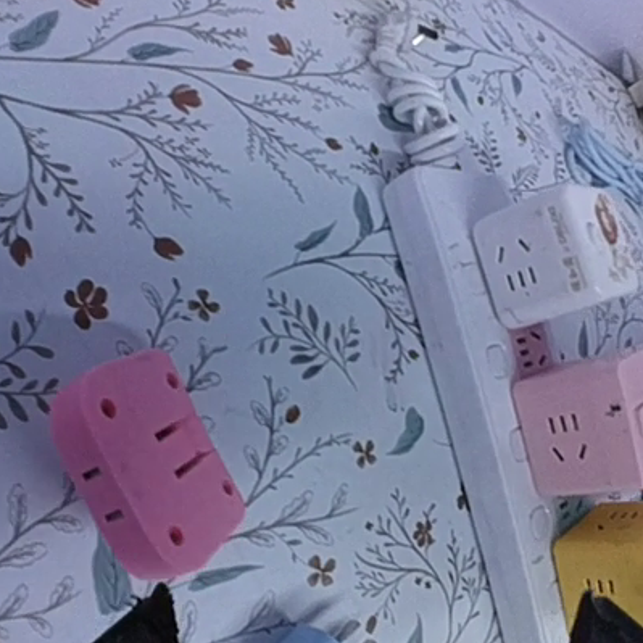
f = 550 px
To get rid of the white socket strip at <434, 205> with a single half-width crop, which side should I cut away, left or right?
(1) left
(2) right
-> (2)
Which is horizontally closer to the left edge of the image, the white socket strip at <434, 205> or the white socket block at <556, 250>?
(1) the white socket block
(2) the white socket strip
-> (2)
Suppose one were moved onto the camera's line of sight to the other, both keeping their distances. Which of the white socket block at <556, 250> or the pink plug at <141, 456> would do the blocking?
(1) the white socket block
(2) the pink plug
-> (2)
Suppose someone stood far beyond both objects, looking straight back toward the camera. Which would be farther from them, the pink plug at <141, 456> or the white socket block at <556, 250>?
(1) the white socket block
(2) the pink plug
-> (2)
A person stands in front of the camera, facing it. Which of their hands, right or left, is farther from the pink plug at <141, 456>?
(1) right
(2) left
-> (2)
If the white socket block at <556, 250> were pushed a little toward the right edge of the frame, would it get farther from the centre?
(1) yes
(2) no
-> (1)
